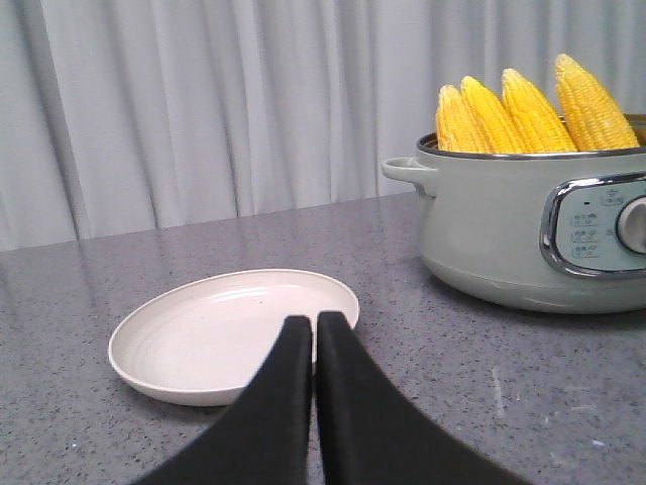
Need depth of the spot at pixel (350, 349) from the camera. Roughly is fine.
Its depth is about 97 mm.

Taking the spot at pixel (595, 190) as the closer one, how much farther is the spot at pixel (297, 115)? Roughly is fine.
477 mm behind.

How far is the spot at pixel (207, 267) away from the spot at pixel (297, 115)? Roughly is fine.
That's roughly 328 mm.

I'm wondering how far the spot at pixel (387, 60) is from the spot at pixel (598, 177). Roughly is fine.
Estimated: 524 mm.

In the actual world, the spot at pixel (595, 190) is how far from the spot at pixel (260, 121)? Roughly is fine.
Around 540 mm, point to point.

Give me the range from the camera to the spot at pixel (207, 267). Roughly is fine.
614 mm, roughly.

